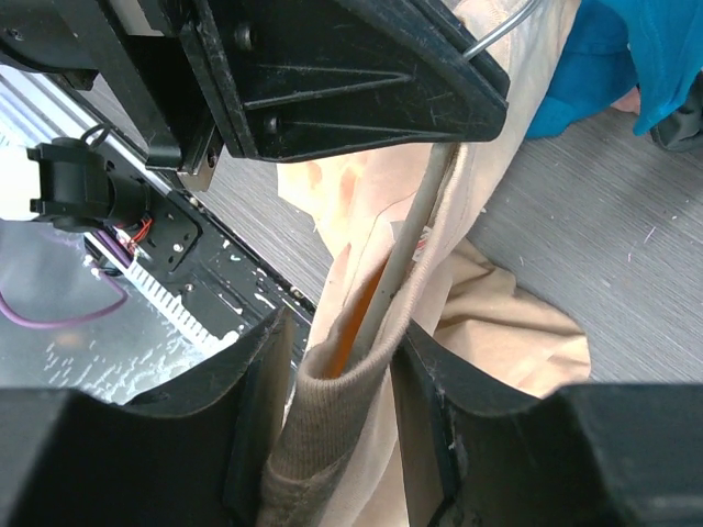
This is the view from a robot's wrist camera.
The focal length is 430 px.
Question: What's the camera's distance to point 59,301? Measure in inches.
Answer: Around 22.8 in

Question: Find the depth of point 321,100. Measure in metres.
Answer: Around 0.133 m

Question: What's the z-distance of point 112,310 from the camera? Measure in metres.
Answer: Around 0.556 m

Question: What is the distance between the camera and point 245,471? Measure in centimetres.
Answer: Around 7.9 cm

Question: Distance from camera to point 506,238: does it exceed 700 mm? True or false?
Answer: False

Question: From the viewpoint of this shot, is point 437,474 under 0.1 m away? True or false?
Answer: True

